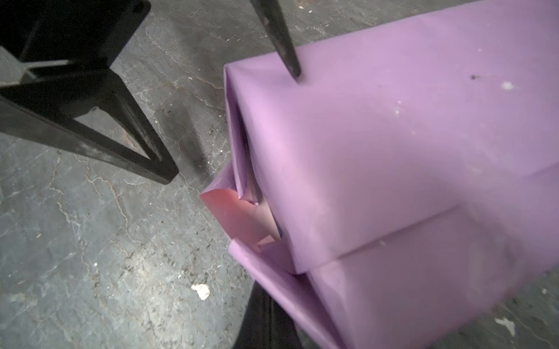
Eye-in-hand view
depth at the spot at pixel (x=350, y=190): 8 centimeters.
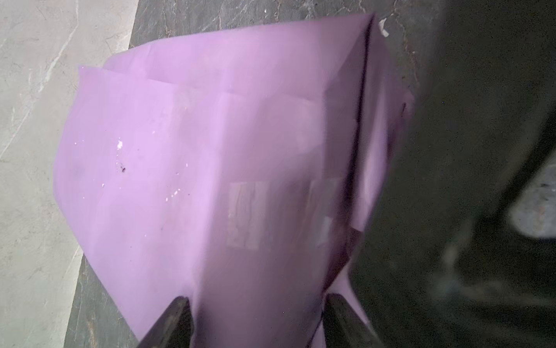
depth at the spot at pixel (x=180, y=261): 10 centimeters.
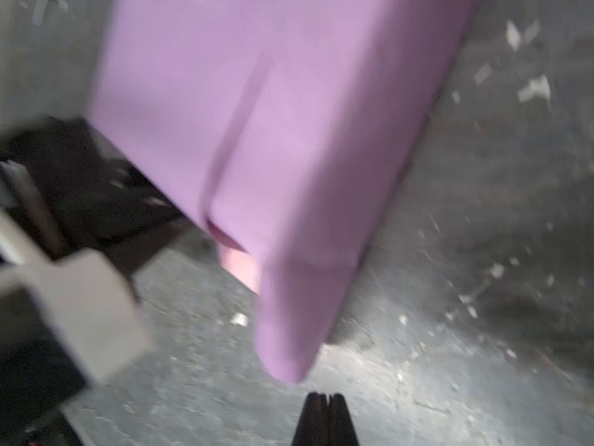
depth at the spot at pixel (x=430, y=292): 14 centimeters.
